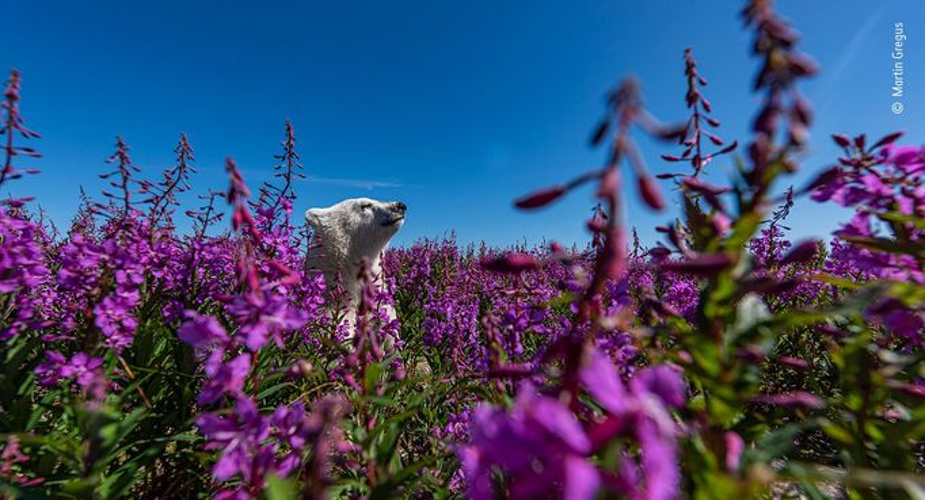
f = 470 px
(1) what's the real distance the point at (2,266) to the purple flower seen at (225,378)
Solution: 20.2 centimeters
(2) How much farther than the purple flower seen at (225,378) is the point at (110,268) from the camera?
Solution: 10.0 centimeters
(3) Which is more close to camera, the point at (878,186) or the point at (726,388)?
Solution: the point at (726,388)
